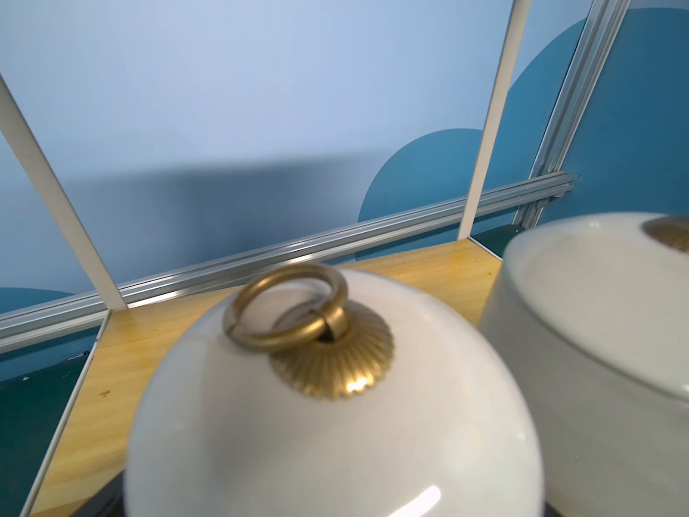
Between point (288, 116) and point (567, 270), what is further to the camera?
point (288, 116)

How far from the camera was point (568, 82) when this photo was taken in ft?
1.82

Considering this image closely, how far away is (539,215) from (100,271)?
2.453ft

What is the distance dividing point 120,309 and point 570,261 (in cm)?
24.1

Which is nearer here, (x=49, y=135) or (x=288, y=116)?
(x=49, y=135)

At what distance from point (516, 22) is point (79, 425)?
313 millimetres

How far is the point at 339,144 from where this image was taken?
16.33 inches

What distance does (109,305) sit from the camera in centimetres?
18.0

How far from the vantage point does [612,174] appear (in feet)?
1.82

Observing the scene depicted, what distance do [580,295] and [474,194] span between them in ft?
0.61

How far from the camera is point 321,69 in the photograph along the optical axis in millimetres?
357

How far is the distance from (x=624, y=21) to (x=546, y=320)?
0.66 metres

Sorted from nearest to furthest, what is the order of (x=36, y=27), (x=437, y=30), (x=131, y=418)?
(x=131, y=418) < (x=36, y=27) < (x=437, y=30)

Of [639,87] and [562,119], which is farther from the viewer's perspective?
[562,119]

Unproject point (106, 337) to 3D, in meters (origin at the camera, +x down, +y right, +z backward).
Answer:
(0.047, -0.150, -0.164)

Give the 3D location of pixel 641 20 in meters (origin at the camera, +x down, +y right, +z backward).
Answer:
(-0.322, 0.426, -0.490)

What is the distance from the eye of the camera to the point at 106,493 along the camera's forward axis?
59 millimetres

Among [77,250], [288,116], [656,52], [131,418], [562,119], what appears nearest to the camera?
[131,418]

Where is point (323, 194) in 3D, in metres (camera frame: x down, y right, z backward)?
(-0.088, -0.035, -0.438)

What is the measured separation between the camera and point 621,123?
53.2 cm

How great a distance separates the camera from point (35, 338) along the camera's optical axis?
0.27 m

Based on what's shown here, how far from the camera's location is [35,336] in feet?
0.89

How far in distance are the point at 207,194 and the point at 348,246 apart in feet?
0.67
